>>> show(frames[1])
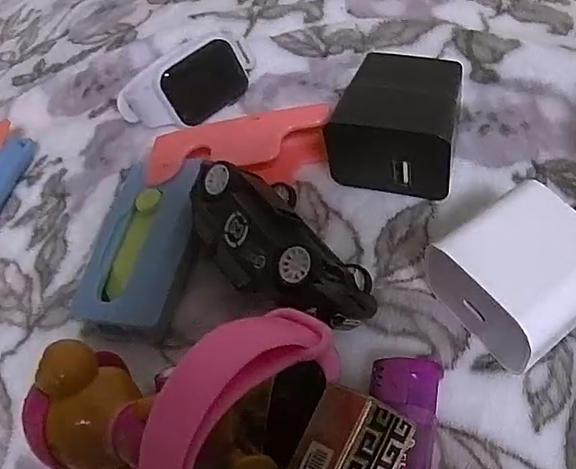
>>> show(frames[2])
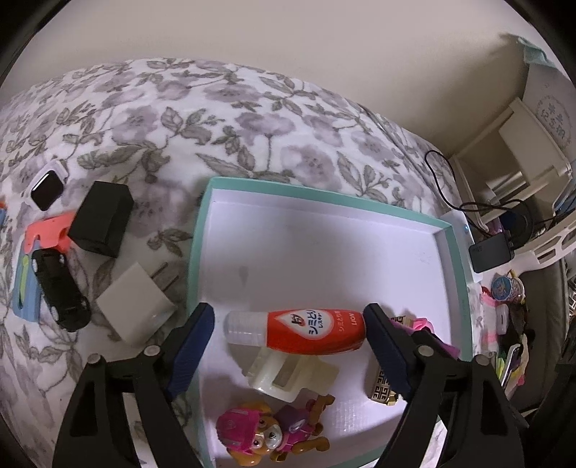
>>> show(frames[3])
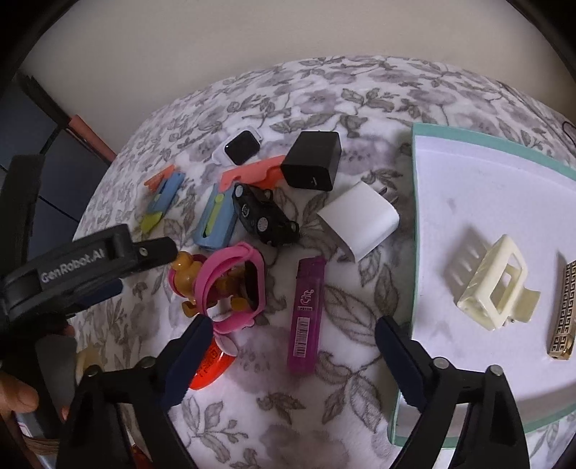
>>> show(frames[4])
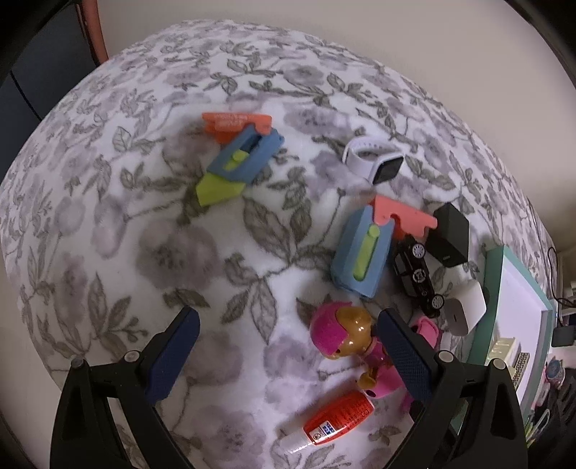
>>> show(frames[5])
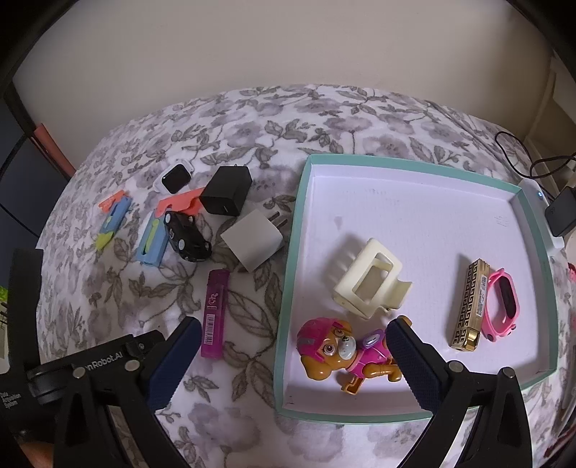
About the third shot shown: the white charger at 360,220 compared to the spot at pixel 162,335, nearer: The white charger at 360,220
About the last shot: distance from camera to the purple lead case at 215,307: 0.177 m
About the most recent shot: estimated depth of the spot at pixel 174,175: 0.247 m
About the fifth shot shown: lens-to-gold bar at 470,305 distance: 0.135 m
